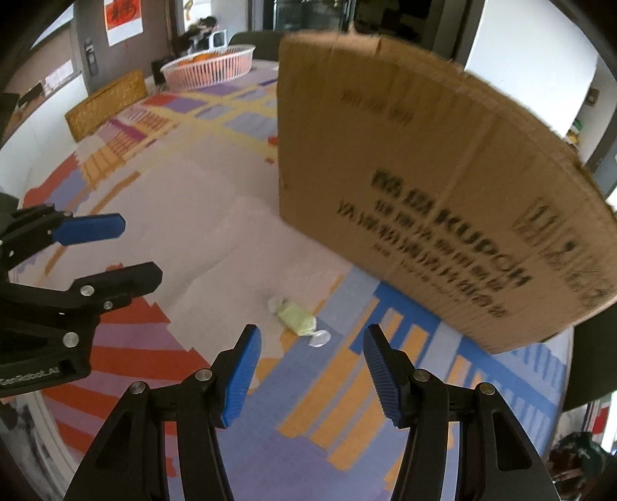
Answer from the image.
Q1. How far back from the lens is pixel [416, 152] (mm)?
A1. It's roughly 87 mm from the lens.

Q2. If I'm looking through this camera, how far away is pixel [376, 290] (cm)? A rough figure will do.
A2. That's 18 cm.

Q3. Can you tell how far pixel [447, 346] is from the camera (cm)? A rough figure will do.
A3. It's 16 cm away.

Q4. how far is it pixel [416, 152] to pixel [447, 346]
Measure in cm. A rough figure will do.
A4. Close to 15 cm.

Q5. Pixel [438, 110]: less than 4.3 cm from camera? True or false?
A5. False

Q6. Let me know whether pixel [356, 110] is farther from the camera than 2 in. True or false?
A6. True

